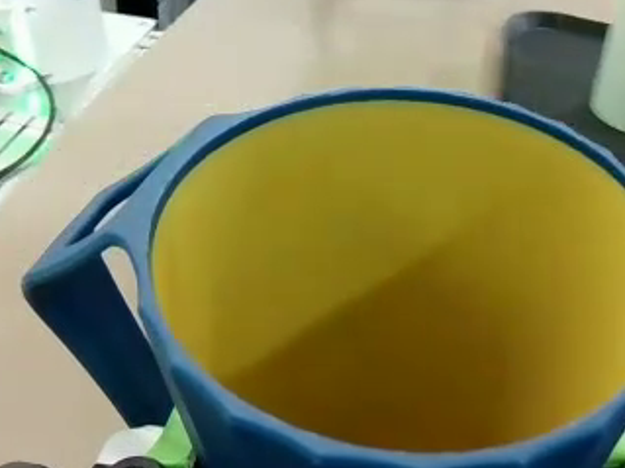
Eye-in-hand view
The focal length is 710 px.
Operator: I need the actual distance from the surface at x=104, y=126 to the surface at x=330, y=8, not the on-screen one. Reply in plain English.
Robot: 9.9 in or so.
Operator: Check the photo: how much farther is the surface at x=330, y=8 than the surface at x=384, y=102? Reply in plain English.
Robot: About 19.1 in further away.
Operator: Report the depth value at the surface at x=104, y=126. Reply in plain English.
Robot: Roughly 17.9 in from the viewpoint.
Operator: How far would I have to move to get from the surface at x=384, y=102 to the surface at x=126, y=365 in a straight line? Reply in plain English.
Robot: My estimate is 2.8 in.
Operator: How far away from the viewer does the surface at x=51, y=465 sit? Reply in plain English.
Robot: Around 10.8 in.
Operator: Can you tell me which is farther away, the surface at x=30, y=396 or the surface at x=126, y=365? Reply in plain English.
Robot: The surface at x=30, y=396 is further away.
